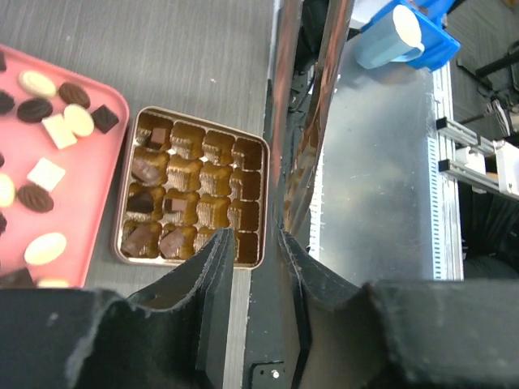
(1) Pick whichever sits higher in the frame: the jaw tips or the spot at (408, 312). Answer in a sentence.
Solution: In the frame, the jaw tips appear higher than the spot at (408, 312).
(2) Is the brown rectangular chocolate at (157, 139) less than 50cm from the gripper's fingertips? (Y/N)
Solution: Y
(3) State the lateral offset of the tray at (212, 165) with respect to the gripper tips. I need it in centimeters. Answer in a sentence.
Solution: The left/right gap between the gripper fingers and the tray at (212, 165) measures 5.9cm left.
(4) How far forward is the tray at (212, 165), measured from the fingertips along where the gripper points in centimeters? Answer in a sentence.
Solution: In the gripper's forward direction, the gap from the tips to the tray at (212, 165) measures 22.2cm.
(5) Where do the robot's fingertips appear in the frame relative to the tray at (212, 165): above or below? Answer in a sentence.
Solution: In the frame, the robot's fingertips are below the tray at (212, 165).
